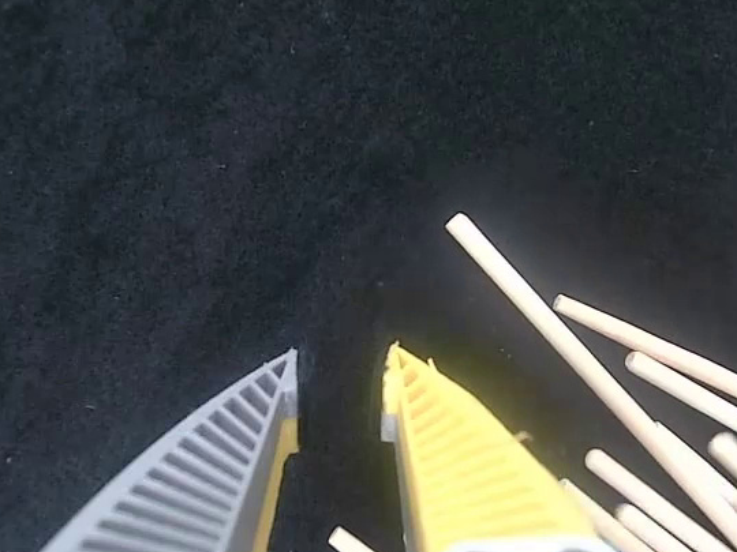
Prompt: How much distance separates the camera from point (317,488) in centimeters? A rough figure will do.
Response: About 15 centimetres.

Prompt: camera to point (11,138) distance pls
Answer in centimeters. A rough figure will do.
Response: About 16 centimetres.

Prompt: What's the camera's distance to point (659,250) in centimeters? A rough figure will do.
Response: About 17 centimetres.

